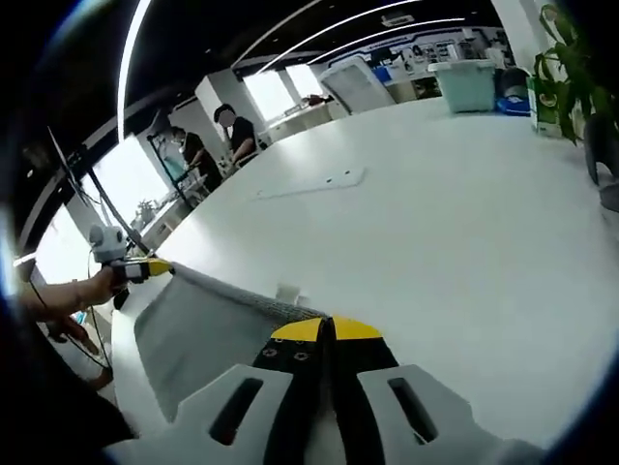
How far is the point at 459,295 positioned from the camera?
0.369ft

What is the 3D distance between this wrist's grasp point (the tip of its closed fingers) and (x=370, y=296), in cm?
3.4

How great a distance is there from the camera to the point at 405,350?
10.5 cm

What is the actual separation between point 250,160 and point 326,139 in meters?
1.706

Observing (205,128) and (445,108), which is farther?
(205,128)

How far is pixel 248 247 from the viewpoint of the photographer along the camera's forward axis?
291 mm

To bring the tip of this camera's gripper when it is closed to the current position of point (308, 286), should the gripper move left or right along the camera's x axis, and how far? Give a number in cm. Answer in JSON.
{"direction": "left", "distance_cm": 2.3}

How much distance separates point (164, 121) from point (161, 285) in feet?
5.792

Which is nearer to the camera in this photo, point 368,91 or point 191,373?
point 191,373

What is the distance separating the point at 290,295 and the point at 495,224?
0.205 metres

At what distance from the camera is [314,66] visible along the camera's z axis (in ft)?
17.814

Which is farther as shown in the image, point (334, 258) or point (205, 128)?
point (205, 128)

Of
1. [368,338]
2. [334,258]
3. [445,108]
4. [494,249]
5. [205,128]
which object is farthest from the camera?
[205,128]

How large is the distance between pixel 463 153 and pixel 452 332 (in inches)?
10.09

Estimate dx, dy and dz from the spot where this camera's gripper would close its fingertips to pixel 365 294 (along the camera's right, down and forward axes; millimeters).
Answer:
(24, -1, 25)

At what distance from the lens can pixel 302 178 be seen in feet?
1.339

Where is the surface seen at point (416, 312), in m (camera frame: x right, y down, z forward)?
(0.066, 0.060, 0.121)

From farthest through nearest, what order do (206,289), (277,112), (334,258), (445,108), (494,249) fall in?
1. (277,112)
2. (445,108)
3. (206,289)
4. (334,258)
5. (494,249)

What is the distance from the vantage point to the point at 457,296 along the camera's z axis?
113mm

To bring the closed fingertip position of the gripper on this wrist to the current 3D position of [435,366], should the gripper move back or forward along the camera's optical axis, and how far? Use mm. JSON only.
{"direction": "back", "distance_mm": 41}

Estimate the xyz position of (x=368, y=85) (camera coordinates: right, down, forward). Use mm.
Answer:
(222, -659, 784)

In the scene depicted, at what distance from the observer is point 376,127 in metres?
0.496

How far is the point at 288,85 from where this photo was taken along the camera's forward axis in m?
5.101

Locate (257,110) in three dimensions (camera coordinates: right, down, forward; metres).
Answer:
(-1.554, -2.821, 4.306)

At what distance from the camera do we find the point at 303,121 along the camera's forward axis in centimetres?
295.1

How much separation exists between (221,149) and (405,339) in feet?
16.332

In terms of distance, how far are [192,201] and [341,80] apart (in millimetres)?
1960
